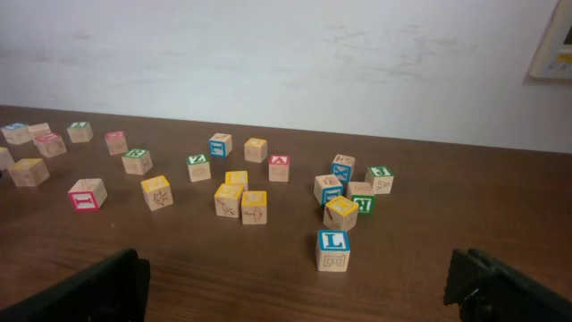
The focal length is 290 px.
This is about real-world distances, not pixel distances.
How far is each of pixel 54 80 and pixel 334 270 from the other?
762mm

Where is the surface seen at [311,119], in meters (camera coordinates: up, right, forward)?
(0.087, 0.060, 0.621)

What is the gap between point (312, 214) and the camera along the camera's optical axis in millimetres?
388

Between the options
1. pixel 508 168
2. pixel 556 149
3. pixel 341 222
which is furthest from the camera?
pixel 556 149

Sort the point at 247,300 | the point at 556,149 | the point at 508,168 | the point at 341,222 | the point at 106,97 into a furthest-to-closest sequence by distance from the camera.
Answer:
the point at 106,97 → the point at 556,149 → the point at 508,168 → the point at 341,222 → the point at 247,300

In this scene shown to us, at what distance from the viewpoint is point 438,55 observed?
0.52 meters

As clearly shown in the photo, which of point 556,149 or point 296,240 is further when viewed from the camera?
point 556,149

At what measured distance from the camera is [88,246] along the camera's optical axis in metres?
0.33

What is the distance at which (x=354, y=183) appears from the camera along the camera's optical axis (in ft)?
1.31

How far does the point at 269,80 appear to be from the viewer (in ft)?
1.95

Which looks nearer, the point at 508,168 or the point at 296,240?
the point at 296,240

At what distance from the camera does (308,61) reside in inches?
22.08

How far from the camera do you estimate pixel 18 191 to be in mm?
415

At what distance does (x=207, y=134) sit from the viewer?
604mm

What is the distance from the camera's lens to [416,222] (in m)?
0.38

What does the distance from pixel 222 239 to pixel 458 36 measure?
19.98 inches

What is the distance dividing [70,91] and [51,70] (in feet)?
0.19

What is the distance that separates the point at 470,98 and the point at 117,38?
0.72 m

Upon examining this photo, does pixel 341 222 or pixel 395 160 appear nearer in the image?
pixel 341 222

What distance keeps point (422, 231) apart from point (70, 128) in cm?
62.2

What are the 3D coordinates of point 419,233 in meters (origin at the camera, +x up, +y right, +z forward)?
(-0.092, 0.169, 0.359)

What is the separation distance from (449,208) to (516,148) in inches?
12.17

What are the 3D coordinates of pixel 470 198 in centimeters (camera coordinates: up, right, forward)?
(-5.7, 27.9, 42.9)
